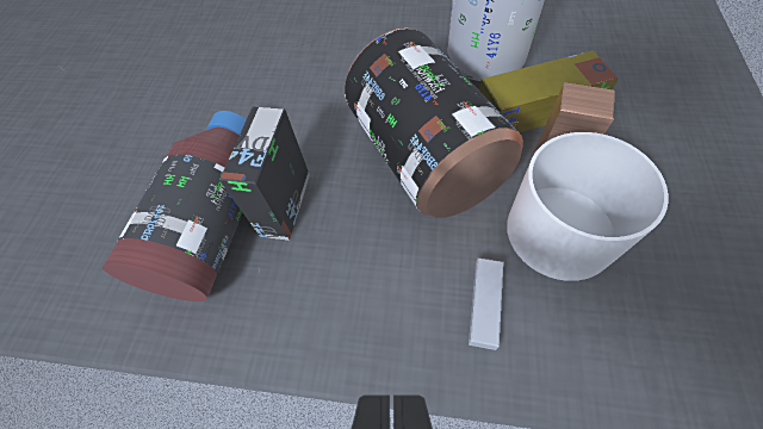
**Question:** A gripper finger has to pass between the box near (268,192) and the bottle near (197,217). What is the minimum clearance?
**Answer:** 0.7 cm

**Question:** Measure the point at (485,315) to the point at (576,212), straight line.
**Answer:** 9.8 cm

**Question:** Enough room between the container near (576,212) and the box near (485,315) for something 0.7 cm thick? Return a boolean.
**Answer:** true

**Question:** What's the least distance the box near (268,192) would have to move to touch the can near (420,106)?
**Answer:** 4.5 cm

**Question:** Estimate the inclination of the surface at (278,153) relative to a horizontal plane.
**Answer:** 90 degrees

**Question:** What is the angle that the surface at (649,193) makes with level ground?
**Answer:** 90 degrees

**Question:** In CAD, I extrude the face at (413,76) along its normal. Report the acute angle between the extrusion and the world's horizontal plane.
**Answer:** 79 degrees

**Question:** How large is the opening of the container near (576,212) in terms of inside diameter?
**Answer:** 6.5 cm

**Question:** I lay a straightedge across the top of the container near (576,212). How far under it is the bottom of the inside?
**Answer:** 5.3 cm

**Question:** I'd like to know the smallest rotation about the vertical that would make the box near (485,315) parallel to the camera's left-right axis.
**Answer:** 79 degrees

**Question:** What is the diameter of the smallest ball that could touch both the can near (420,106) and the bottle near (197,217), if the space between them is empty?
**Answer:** 6.9 cm

